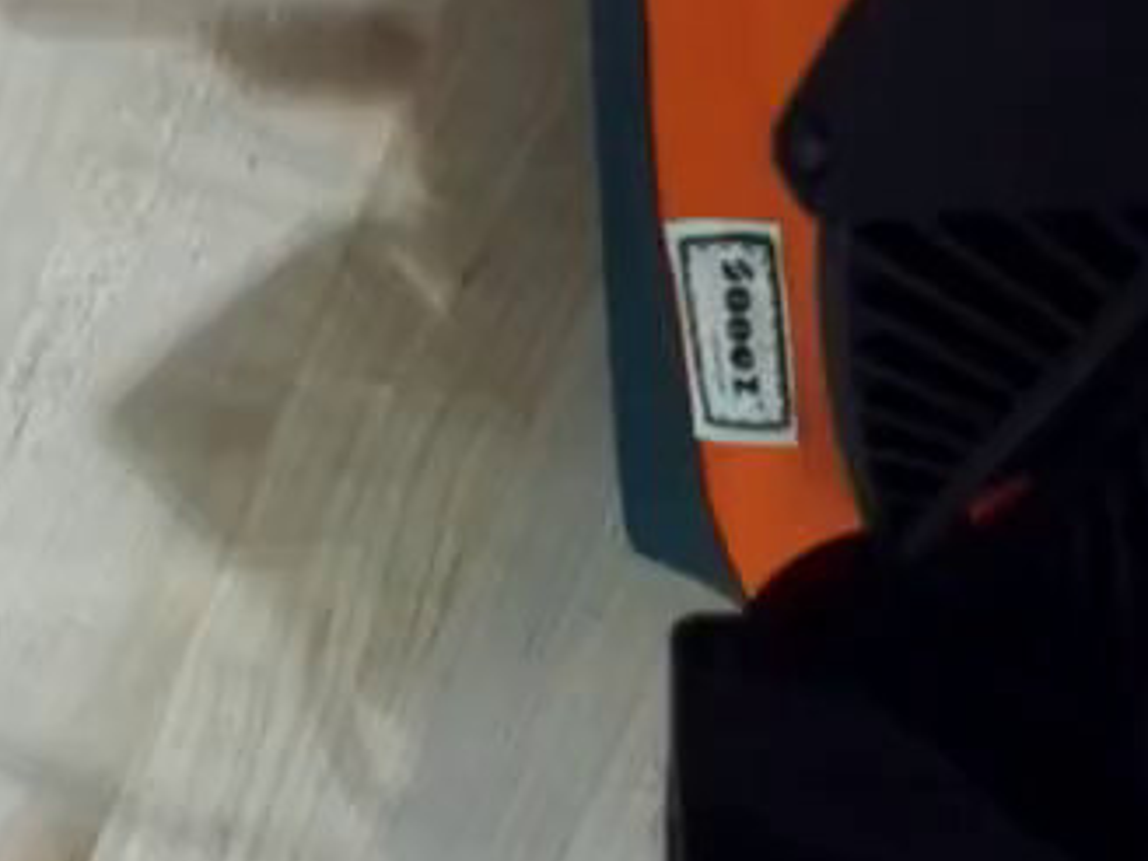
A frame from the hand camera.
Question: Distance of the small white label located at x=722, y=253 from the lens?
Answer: about 6.8 inches

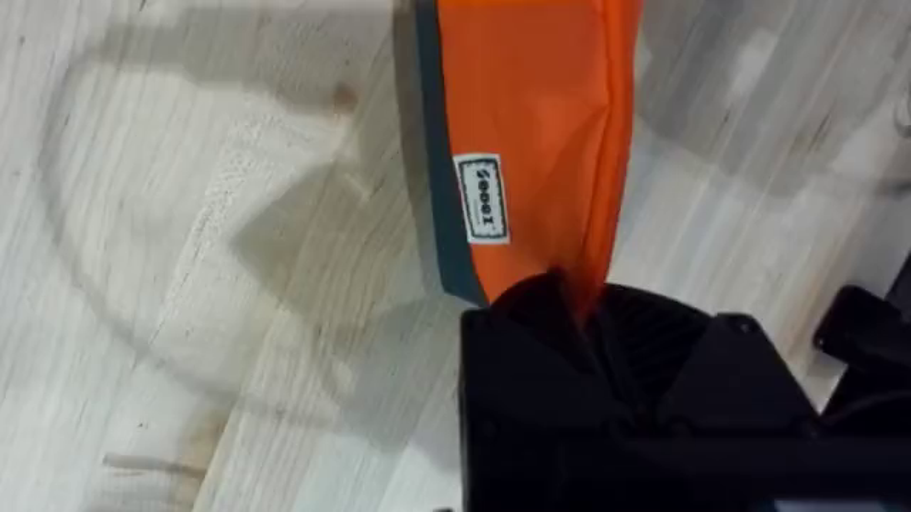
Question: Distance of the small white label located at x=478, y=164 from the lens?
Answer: about 8.1 inches

